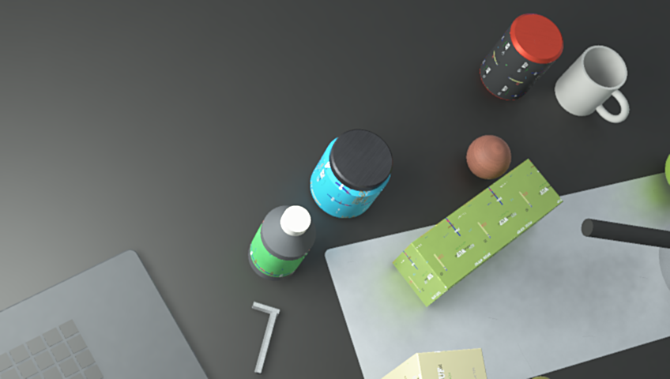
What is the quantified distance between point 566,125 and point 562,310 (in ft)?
0.882

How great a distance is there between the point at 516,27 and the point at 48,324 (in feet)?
2.225

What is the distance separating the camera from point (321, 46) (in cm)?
133.6

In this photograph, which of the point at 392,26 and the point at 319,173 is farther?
the point at 392,26

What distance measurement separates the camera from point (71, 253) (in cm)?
114.3

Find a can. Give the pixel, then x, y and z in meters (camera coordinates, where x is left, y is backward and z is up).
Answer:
(521, 56), at (-0.238, -1.285, 0.170)

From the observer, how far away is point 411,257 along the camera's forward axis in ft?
3.915

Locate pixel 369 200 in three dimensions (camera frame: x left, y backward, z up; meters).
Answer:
(-0.041, -1.201, -0.013)

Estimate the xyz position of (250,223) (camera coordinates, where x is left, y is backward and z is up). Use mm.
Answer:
(101, -1213, -40)

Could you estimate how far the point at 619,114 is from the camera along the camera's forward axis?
4.469 feet

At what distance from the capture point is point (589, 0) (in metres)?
1.488

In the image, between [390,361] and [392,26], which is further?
[392,26]

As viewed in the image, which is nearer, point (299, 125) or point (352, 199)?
point (352, 199)

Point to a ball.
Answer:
(488, 157)

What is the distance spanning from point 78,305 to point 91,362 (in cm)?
6.5

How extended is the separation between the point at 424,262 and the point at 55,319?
41.9cm

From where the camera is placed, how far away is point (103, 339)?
43.44 inches

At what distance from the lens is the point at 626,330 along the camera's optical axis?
1.289 metres

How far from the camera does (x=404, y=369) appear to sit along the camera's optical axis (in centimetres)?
102.3
